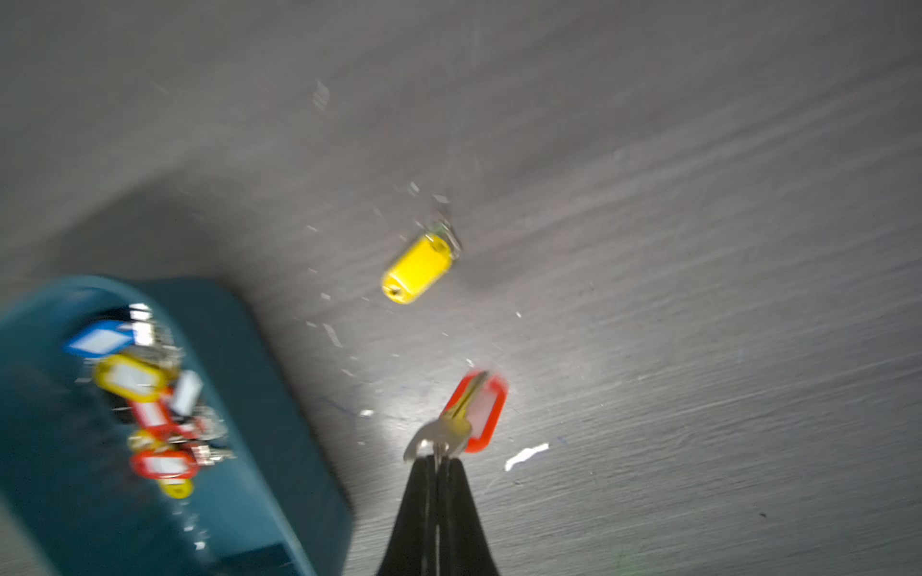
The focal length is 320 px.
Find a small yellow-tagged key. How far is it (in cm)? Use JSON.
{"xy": [433, 250], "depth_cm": 19.0}
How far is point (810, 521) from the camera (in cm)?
20.6
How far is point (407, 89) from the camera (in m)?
0.182
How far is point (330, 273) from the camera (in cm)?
21.0
